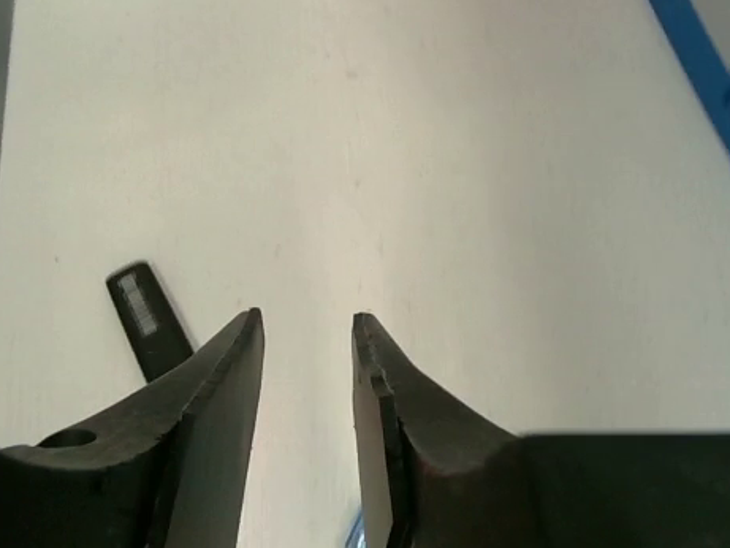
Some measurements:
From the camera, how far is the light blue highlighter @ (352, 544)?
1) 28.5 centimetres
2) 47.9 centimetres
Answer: 1
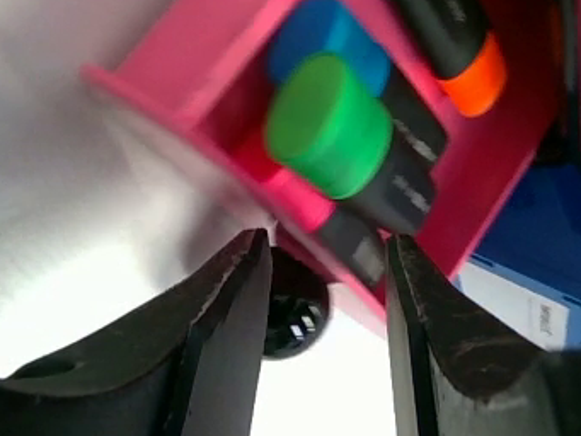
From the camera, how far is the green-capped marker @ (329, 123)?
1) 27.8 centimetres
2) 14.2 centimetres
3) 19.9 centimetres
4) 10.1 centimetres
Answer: 2
